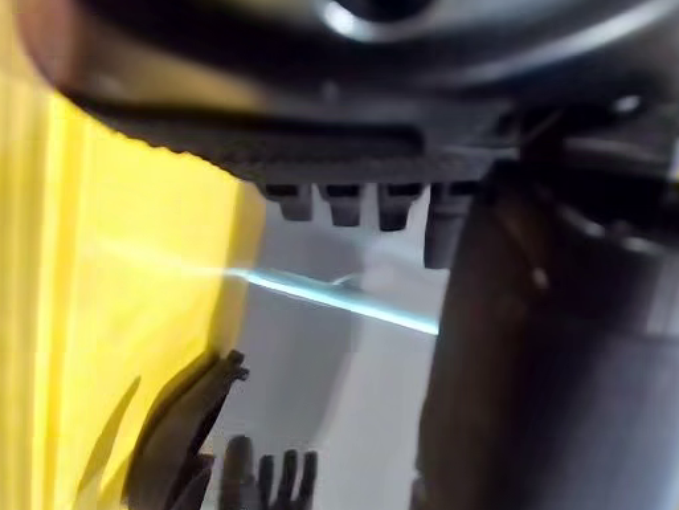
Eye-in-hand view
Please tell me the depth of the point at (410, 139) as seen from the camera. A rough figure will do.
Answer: Maybe 6cm.
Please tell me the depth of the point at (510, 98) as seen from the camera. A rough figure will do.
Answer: Maybe 5cm.
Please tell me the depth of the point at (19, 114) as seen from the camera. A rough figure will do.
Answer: Maybe 16cm.
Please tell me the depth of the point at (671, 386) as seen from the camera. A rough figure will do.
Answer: Maybe 4cm.
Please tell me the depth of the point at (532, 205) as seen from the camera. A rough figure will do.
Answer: Maybe 5cm.
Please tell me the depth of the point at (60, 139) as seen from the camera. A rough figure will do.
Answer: Maybe 17cm.
